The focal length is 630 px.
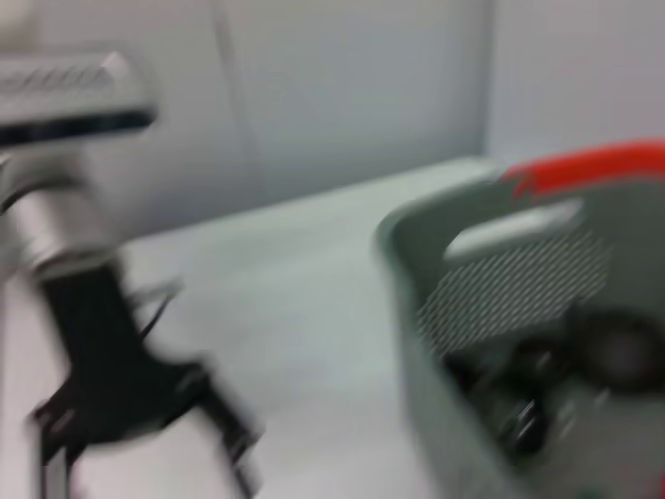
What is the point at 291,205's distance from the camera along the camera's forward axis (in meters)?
0.751

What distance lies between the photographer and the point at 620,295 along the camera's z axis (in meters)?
0.536

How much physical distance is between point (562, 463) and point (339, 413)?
17.5 cm

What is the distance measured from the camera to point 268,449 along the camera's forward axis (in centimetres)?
50.4

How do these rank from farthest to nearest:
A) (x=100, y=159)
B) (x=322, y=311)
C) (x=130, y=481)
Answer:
(x=100, y=159) > (x=322, y=311) > (x=130, y=481)

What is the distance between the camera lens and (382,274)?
642 mm

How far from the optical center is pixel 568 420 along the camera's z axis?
0.500 m

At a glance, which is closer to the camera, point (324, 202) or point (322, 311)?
point (322, 311)

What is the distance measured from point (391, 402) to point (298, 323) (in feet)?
0.415

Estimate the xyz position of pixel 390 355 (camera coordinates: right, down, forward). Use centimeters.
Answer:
(4.6, 9.1, 56.4)

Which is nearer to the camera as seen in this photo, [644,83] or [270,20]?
[644,83]

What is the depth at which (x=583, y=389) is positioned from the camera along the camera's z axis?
0.517 metres

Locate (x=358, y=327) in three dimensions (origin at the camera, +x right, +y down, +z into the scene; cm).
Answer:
(1.9, 7.0, 59.2)

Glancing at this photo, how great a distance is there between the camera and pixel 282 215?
0.736 m

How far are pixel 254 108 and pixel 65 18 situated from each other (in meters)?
0.219

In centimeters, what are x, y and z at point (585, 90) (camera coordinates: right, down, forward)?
(25.0, -16.5, 64.4)

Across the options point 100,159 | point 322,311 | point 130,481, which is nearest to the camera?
point 130,481

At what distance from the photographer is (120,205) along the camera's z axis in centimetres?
78.7

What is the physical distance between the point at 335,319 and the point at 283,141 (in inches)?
11.46

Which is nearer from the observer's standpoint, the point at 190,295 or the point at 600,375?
the point at 600,375

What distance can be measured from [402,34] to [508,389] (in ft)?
1.436

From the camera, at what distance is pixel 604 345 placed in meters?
0.513

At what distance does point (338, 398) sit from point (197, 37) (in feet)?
1.369
